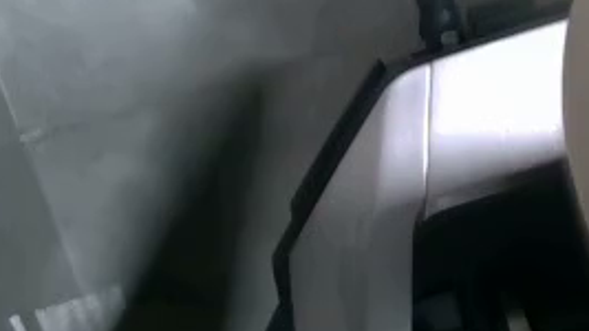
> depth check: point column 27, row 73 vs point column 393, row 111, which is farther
point column 27, row 73
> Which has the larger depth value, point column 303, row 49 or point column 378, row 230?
point column 303, row 49
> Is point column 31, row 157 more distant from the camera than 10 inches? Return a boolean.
true
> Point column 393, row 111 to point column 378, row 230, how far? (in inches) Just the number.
3.2
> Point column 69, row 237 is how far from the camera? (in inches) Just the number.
29.3
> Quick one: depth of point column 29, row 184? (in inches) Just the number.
28.1
